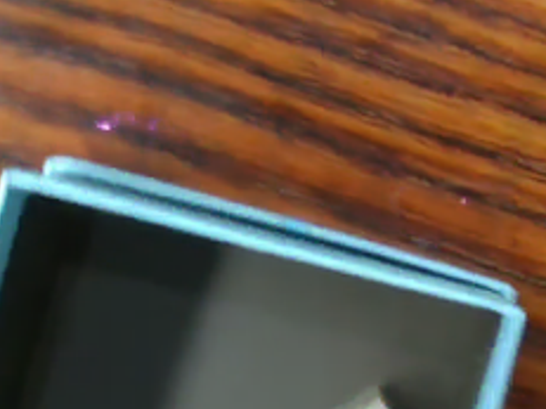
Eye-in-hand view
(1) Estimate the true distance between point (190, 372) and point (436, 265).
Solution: 0.089 m
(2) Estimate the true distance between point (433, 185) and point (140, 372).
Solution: 0.115 m
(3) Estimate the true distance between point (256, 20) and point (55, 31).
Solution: 0.067 m
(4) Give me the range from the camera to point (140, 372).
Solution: 0.359 m
